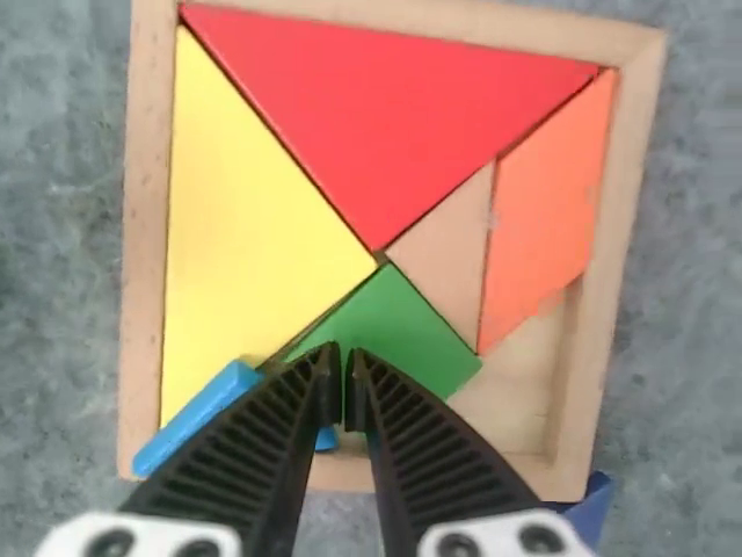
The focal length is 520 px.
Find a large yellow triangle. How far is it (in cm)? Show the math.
Pixel: (249, 257)
Opposite edges: (169, 226), (351, 234)
Apparent size = √((351 − 169)² + (234 − 226)²) = 182 px
Real size ≈ 4.3 cm
Distance = focal length × real size / apparent size = 520 × 4.3 / 182 = 12.3 cm
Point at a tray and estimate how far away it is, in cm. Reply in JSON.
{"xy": [144, 173], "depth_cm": 12.3}
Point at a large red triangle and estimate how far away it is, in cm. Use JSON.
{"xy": [394, 128], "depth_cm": 12.6}
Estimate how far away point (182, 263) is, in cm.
12.7
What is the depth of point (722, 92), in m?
0.142
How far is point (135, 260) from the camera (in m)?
0.125
